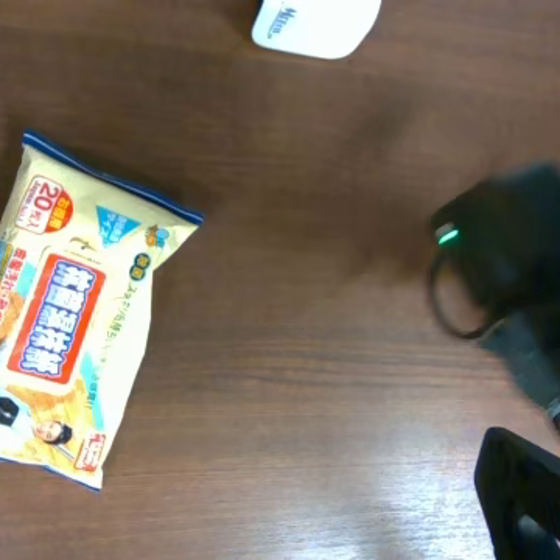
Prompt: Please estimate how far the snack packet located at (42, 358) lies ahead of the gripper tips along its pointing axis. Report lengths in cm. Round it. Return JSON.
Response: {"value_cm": 22}

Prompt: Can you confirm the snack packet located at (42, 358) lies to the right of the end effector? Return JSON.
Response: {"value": false}

